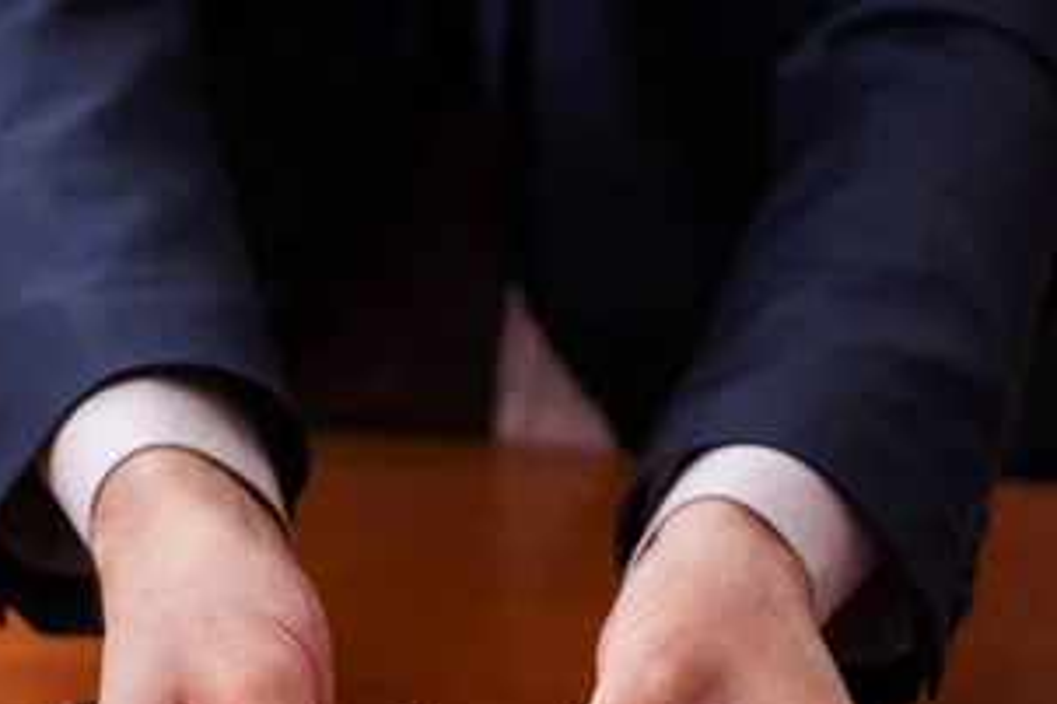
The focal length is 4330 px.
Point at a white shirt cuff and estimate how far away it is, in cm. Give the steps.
Position in the image: (152, 429)
Endpoints: (50, 450), (253, 436)
Apparent size = sqrt((253 - 50)^2 + (450 - 436)^2) = 203 px
Actual size ≈ 7.4 cm
Distance from the camera = focal length * actual size / apparent size = 4330 * 7.4 / 203 = 157.8 cm
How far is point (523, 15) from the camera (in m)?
1.918
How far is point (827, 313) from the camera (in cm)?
159.0
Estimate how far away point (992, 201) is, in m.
1.655
